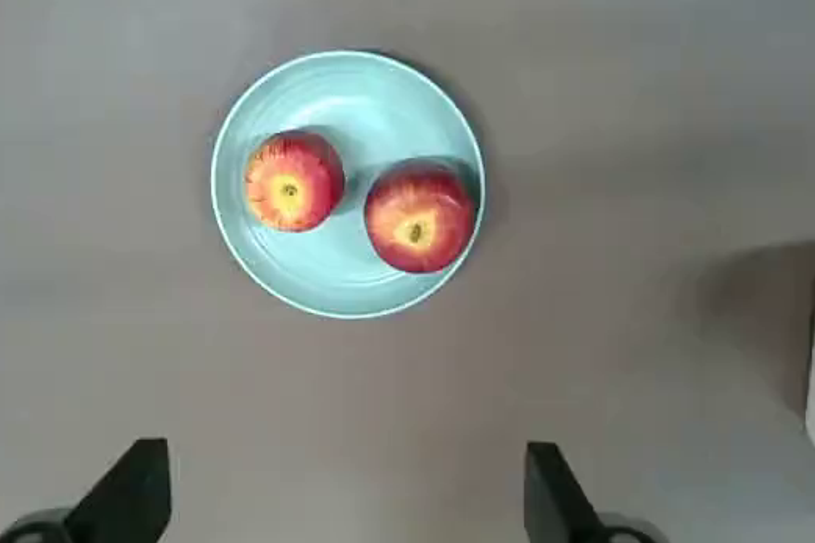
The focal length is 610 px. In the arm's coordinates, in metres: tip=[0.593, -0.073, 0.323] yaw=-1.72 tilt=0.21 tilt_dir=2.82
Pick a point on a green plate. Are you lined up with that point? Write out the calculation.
Green plate: at (382, 113)
Going straight down, the gripper lands at: (389, 204)
Offset right in the picture ≈ -0.007 m
Offset up in the picture ≈ 0.053 m
Picture right, in the arm's axes = (cos(yaw), sin(yaw)) = (cos(-1.72), sin(-1.72)) = (-0.149, -0.989)
Picture up, in the arm's axes = (-sin(yaw), cos(yaw)) = (0.989, -0.149)
Move = offset right × picture right + offset up × picture up = -0.007 × (-0.149, -0.989) + 0.053 × (0.989, -0.149) = (0.053, -0.001) m
Goal = tip + move = (0.593, -0.073) + (0.053, -0.001) = (0.646, -0.074) m
Length of the move = √(0.053² + (-0.001)²) = 0.053 m
Lined up (within 0.02 m)? 0.053 ≥ 0.02, so no
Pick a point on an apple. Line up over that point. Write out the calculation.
Apple: at (294, 179)
Going straight down, the gripper lands at: (389, 204)
Offset right in the picture ≈ -0.062 m
Offset up in the picture ≈ 0.017 m
Picture right, in the arm's axes = (cos(yaw), sin(yaw)) = (cos(-1.72), sin(-1.72)) = (-0.149, -0.989)
Picture up, in the arm's axes = (-sin(yaw), cos(yaw)) = (0.989, -0.149)
Move = offset right × picture right + offset up × picture up = -0.062 × (-0.149, -0.989) + 0.017 × (0.989, -0.149) = (0.026, 0.059) m
Goal = tip + move = (0.593, -0.073) + (0.026, 0.059) = (0.619, -0.014) m
Length of the move = √(0.026² + 0.059²) = 0.064 m
Lined up to begin with (within 0.02 m)? 0.064 ≥ 0.02, so no
